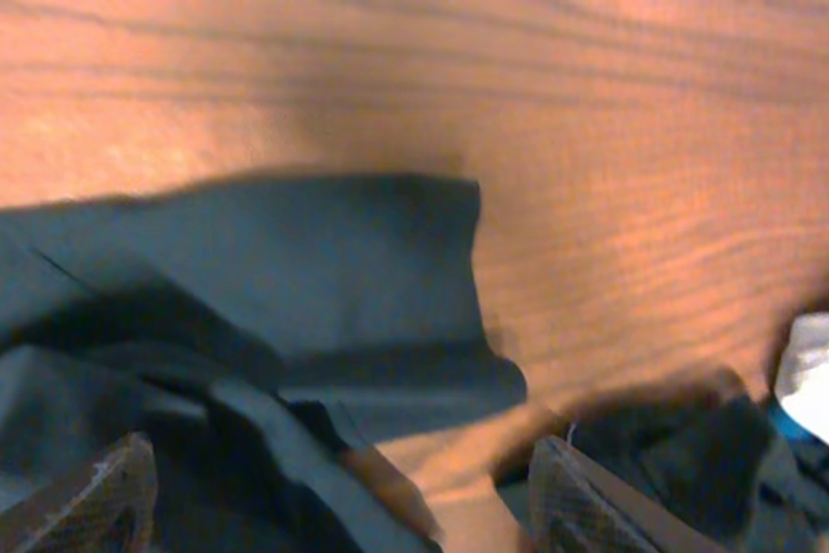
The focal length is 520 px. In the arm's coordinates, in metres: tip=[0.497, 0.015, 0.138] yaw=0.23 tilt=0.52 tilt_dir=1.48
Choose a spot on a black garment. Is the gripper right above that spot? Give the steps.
Black garment: at (241, 320)
Where the gripper would land: (288, 382)
Gap right in the picture ≈ -0.021 m
Gap up in the picture ≈ 0.028 m
Picture right, in the arm's axes = (cos(yaw), sin(yaw)) = (cos(0.23), sin(0.23)) = (0.974, 0.228)
Picture up, in the arm's axes = (-sin(yaw), cos(yaw)) = (-0.228, 0.974)
Move = gap right · picture right + gap up · picture up = -0.021 · (0.974, 0.228) + 0.028 · (-0.228, 0.974) = (-0.027, 0.022) m
New position = tip + move = (0.497, 0.015) + (-0.027, 0.022) = (0.470, 0.037) m
Length of the move = √((-0.027)² + 0.022²) = 0.035 m
Lined up (within 0.02 m)? 0.035 ≥ 0.02, so no
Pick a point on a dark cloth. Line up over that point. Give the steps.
Dark cloth: at (753, 486)
Where the gripper would land: (288, 382)
Gap right in the picture ≈ 0.212 m
Gap up in the picture ≈ -0.048 m
Picture right, in the arm's axes = (cos(yaw), sin(yaw)) = (cos(0.23), sin(0.23)) = (0.974, 0.228)
Picture up, in the arm's axes = (-sin(yaw), cos(yaw)) = (-0.228, 0.974)
Move = gap right · picture right + gap up · picture up = 0.212 · (0.974, 0.228) + (-0.048) · (-0.228, 0.974) = (0.217, 0.002) m
New position = tip + move = (0.497, 0.015) + (0.217, 0.002) = (0.714, 0.017) m
Length of the move = √(0.217² + 0.002²) = 0.217 m
Lined up already (within 0.02 m)? 0.217 ≥ 0.02, so no
